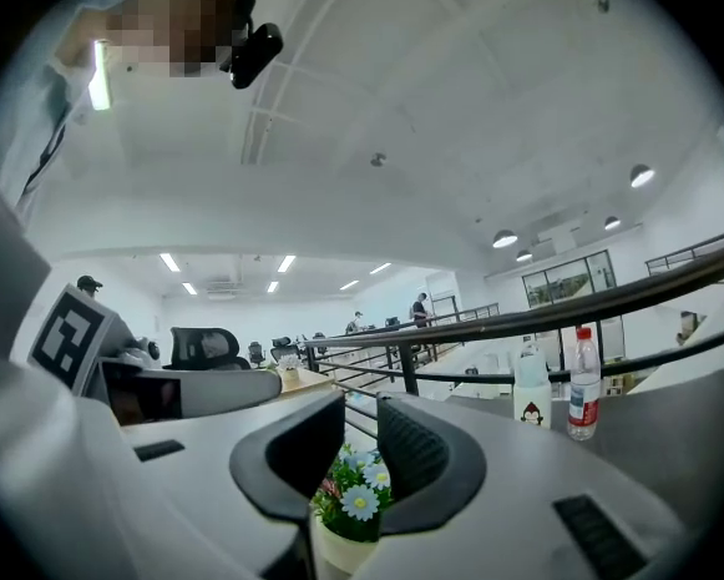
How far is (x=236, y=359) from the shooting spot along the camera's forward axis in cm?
78.4

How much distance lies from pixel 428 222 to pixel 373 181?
1502mm

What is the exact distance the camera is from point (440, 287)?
4.978m

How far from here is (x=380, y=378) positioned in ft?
8.876

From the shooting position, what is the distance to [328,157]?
8.127 feet

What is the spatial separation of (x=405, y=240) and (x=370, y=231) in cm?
78.7

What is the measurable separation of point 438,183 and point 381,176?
3.559ft

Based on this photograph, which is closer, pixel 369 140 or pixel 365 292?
pixel 369 140

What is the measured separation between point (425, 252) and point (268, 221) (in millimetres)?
2867

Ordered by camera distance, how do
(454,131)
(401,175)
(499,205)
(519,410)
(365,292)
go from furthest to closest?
(365,292) > (499,205) > (401,175) > (454,131) > (519,410)

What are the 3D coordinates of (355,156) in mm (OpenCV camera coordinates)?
(-90, -2039, 2544)

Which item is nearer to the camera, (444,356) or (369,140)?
(369,140)

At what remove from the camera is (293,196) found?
2318 millimetres

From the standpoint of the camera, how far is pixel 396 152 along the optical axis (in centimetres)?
255.1

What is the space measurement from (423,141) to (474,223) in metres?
2.547

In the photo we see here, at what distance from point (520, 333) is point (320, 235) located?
241.2cm

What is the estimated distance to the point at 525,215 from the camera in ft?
12.204

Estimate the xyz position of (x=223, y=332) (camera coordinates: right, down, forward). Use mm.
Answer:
(-664, 199, 767)

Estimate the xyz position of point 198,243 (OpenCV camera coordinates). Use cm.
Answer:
(-174.9, -51.3, 161.7)

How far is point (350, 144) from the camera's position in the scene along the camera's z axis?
228.9cm

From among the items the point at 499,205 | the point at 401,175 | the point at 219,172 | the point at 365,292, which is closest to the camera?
the point at 219,172

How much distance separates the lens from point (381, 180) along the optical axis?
3022 millimetres

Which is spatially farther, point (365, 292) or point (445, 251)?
point (365, 292)
